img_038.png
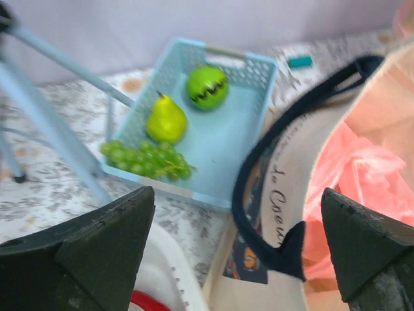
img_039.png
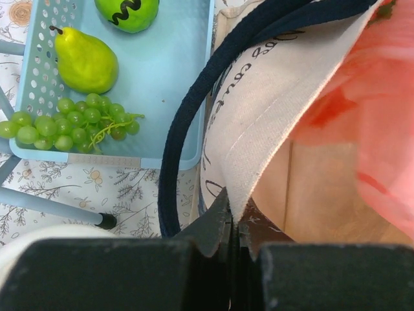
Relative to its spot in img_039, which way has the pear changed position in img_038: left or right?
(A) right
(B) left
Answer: A
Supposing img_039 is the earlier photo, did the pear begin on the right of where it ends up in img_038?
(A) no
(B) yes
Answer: A
